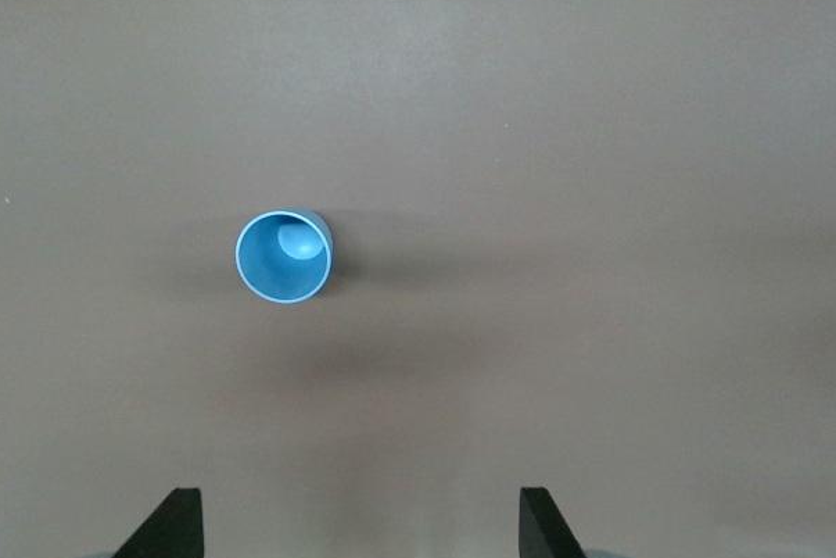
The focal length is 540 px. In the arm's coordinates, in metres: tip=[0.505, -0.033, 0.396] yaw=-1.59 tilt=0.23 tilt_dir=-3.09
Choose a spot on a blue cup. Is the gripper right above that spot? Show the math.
Blue cup: pixel (286, 247)
Going straight down, the gripper lands at: (379, 235)
Error right in the picture ≈ -0.095 m
Error up in the picture ≈ -0.010 m
Picture right, in the arm's axes = (cos(yaw), sin(yaw)) = (cos(-1.59), sin(-1.59)) = (-0.019, -1.000)
Picture up, in the arm's axes = (-sin(yaw), cos(yaw)) = (1.000, -0.019)
Move = error right × picture right + error up × picture up = -0.095 × (-0.019, -1.000) + (-0.010) × (1.000, -0.019) = (-0.008, 0.095) m
Target = tip + move = (0.505, -0.033) + (-0.008, 0.095) = (0.497, 0.062) m
Distance to move = √((-0.008)² + 0.095²) = 0.095 m
Lined up (within 0.02 m)? 0.095 ≥ 0.02, so no
